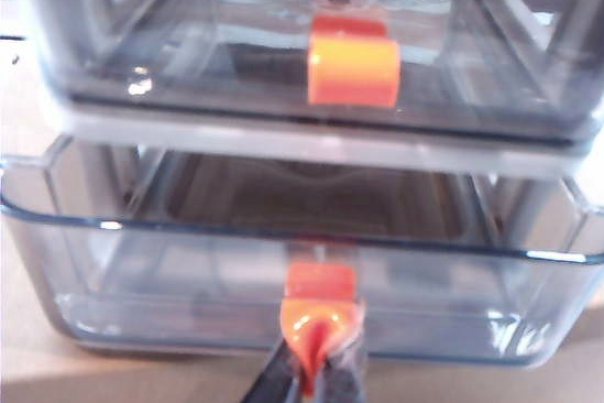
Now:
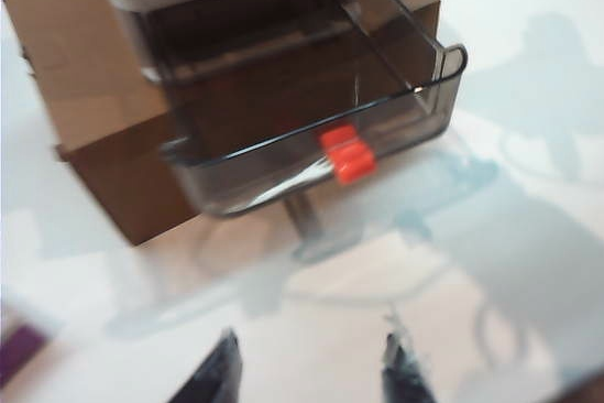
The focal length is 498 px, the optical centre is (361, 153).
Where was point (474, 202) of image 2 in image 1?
out of view
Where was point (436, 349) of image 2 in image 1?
out of view
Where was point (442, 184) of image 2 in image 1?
out of view
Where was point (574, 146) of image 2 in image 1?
out of view
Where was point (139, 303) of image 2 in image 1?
out of view
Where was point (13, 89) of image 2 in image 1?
out of view
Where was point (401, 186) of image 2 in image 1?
out of view
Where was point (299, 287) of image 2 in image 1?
out of view
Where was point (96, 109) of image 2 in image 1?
out of view
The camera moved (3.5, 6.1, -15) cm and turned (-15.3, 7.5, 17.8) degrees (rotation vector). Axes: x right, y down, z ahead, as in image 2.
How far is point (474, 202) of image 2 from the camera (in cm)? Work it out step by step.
Same point in image 1: out of view, so can't triangulate
Depth ≈ 33.7 cm
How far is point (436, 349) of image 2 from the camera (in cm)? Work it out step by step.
Same point in image 1: out of view, so can't triangulate
Depth ≈ 27.3 cm
